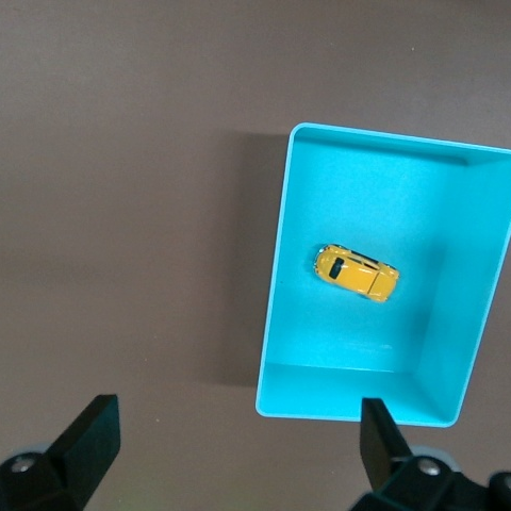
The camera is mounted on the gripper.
Euclidean distance to the car from fingertips:
34.7 centimeters
